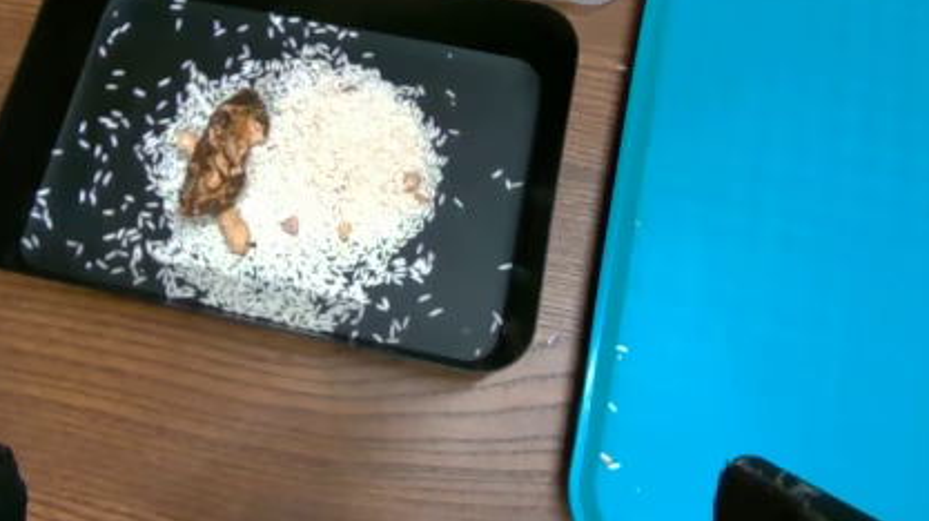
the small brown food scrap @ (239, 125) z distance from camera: 14.4 inches
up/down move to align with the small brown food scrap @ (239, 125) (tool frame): down: 1.7 inches
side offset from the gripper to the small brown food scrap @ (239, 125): left: 2.6 inches
